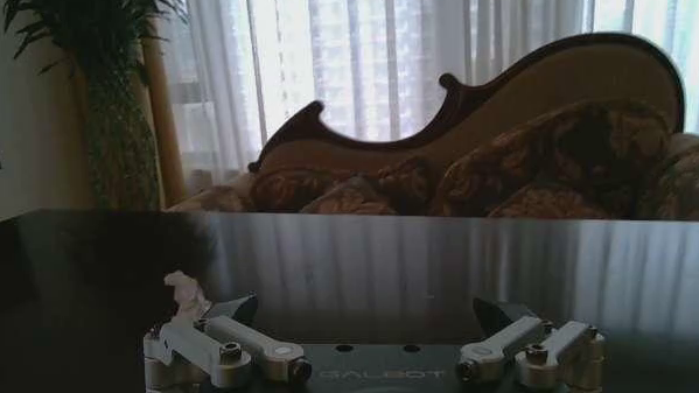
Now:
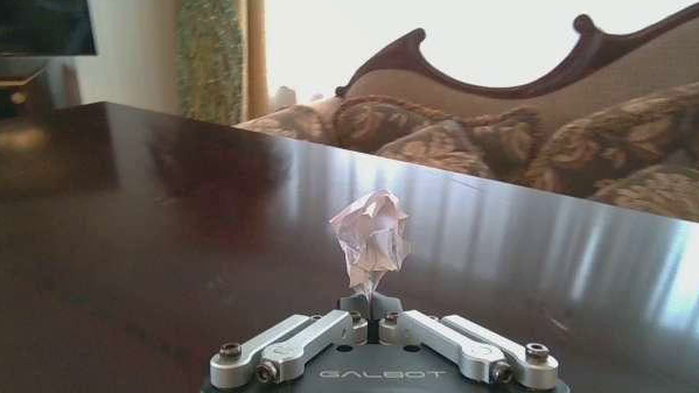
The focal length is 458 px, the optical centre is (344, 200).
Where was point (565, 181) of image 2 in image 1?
[461, 211]
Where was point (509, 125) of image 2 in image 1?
[406, 172]
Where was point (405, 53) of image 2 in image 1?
[307, 124]
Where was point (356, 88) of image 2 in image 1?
[267, 161]
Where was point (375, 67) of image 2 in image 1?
[281, 140]
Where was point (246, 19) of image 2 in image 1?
[152, 114]
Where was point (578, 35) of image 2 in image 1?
[445, 90]
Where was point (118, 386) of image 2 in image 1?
[134, 392]
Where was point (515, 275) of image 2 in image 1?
[400, 275]
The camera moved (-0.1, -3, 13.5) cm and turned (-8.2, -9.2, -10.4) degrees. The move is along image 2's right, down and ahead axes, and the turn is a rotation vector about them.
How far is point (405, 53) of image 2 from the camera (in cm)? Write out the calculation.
Same point in image 1: (307, 124)
Lens distortion: small
Corrected for the turn = (307, 124) rotated by (8.2, 9.2, 10.4) degrees = (401, 56)
Shift in x = 401 − 405 = -4 px, too small to triangulate
Depth by eye ≈ 174.7 cm
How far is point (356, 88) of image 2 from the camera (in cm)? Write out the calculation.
Same point in image 1: (267, 161)
Lens distortion: small
Corrected for the turn = (267, 161) rotated by (8.2, 9.2, 10.4) degrees = (354, 88)
Shift in x = 354 − 356 = -2 px, too small to triangulate
Depth by eye ≈ 184.0 cm
